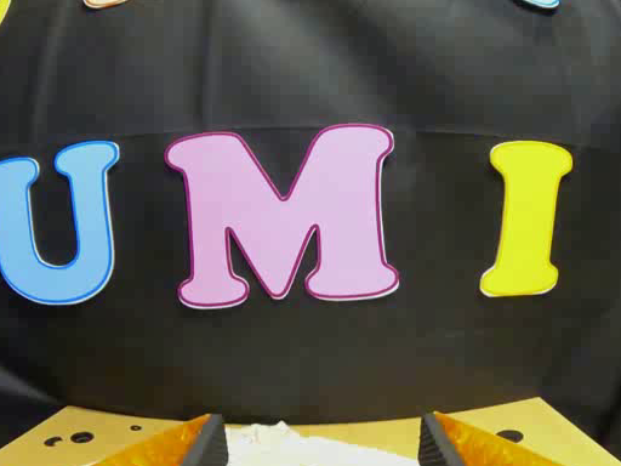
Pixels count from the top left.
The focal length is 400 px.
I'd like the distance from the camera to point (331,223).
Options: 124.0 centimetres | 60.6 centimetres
60.6 centimetres
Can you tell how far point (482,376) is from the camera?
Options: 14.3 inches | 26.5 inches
26.5 inches
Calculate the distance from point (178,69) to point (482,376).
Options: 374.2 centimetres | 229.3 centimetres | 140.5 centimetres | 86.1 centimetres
86.1 centimetres
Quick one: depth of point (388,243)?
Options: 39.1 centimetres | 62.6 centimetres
62.6 centimetres
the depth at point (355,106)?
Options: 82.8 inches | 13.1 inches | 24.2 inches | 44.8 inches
24.2 inches
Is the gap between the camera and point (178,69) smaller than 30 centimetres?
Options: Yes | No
No
